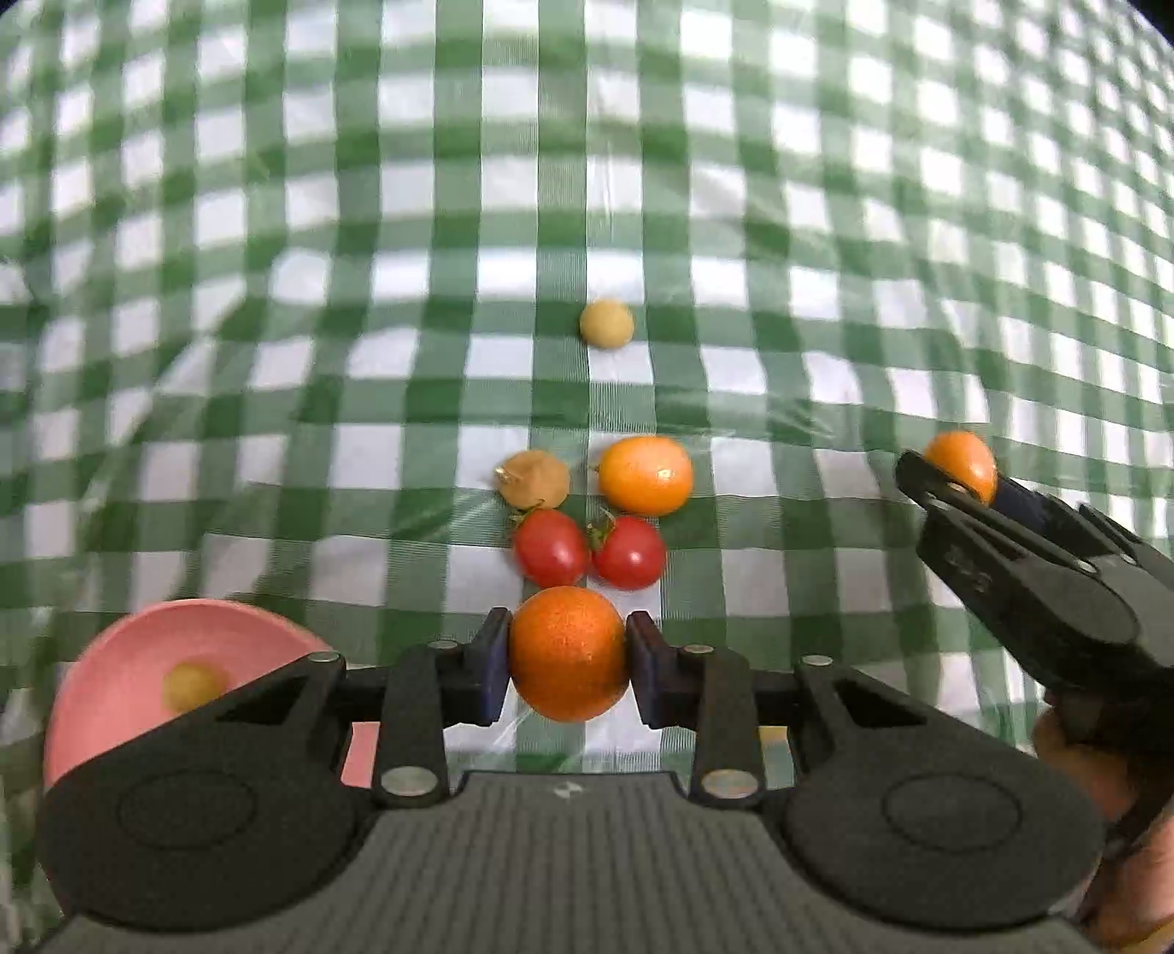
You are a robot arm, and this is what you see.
[request] The yellow ball at 606,323: how wide, in inches? Reply in plain English.
[reply] I'd say 1.1 in.
[request] At which pixel can you see a rough orange, and how far away, in inches?
[reply] 569,654, 4.8 in
